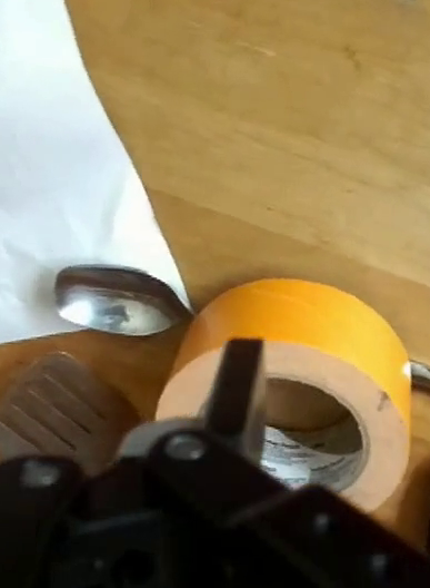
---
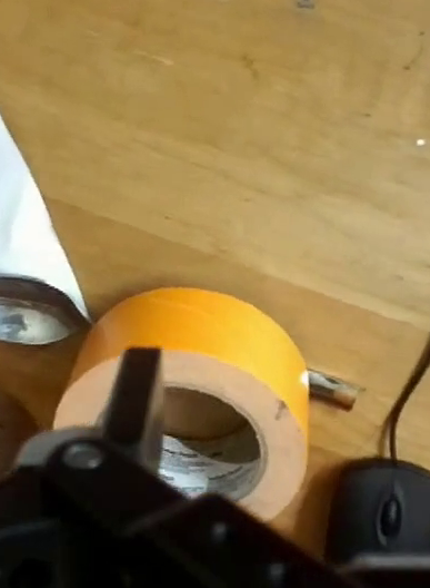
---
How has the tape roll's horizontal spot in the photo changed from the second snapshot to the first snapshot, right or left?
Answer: right
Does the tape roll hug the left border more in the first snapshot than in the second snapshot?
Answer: no
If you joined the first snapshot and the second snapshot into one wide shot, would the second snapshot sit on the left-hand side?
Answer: no
